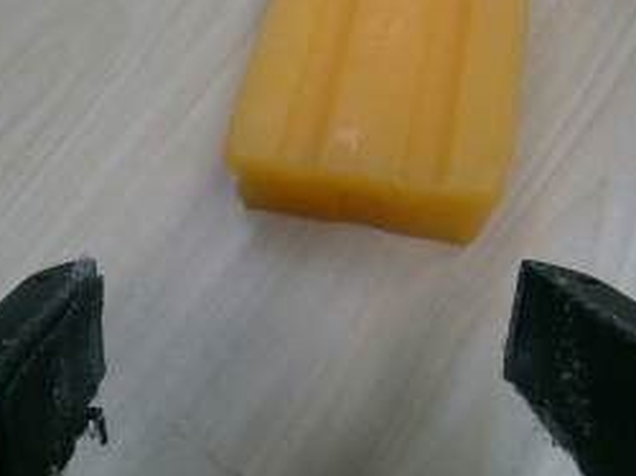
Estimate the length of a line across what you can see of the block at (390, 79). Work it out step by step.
Actual span ≈ 6.8 cm
Endpoints: (254, 55), (517, 102)
Span in pixels = sqrt((517 - 254)^2 + (102 - 55)^2) = 267 px
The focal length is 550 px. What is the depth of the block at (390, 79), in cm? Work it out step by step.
Distance from the camera = focal length * actual span / span in pixels = 550 * 6.8 / 267 = 14.0 cm
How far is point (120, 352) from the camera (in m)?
0.157
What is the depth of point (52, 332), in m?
0.075
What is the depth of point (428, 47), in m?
0.143
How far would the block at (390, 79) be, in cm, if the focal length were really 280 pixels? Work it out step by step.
Distance from the camera = focal length * actual span / span in pixels = 280 * 6.8 / 267 = 7.1 cm
